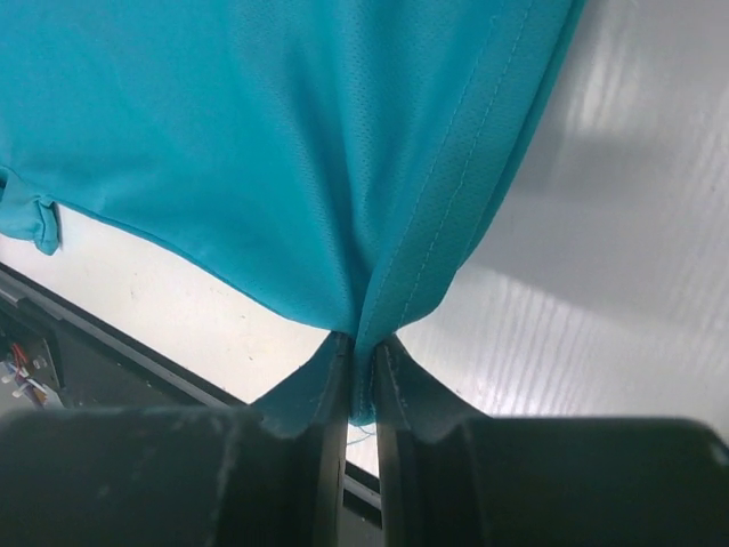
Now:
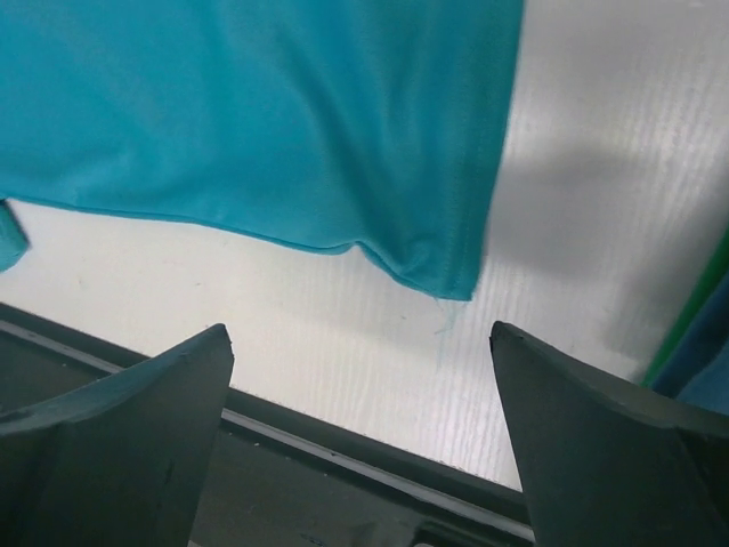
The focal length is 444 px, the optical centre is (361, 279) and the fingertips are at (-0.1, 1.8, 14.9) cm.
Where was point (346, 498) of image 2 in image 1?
out of view
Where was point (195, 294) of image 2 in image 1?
[240, 326]
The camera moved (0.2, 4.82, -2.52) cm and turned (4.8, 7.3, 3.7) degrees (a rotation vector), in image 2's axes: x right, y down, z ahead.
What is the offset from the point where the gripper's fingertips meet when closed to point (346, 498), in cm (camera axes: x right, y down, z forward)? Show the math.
Match in image 1: out of view, so can't triangulate
Estimated depth ≈ 28.4 cm
Right of the camera = (x - centre x) · depth / focal length = (346 - 361) · 28.4 / 444 = -1.0 cm
Down from the camera = (y - centre y) · depth / focal length = (498 - 279) · 28.4 / 444 = 14.0 cm
From the fingertips = (right, down, depth) - fingertips = (-1.0, 14.0, 28.4) - (-0.1, 1.8, 14.9) = (-0.9, 12.2, 13.5) cm
Between the fingers? no
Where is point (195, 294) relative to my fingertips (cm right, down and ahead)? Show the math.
Match in image 1: (240, 326)
Lens distortion: small
Corrected for the turn = (240, 326) rotated by (-4.8, -7.3, -3.7) degrees = (179, 377)
Parallax in y = 377 - 294 = 83 px
Pixels from centre = 377 - 279 = 98 px
Depth = (focal length · move down - pixels from centre · move ahead) / parallax = (444 · 4.82 - 98 · (-2.52)) / 83 = (2140.08 - (-246.96)) / 83 = 2387.04 / 83 = 28.8 cm
Right of the camera = (x - centre x) · depth / focal length = (195 - 361) · 28.8 / 444 = -10.8 cm
Down from the camera = (y - centre y) · depth / focal length = (294 - 279) · 28.8 / 444 = 1.0 cm
From the fingertips = (right, down, depth) - fingertips = (-10.8, 1.0, 28.8) - (-0.1, 1.8, 14.9) = (-10.7, -0.8, 13.9) cm
Between the fingers? no
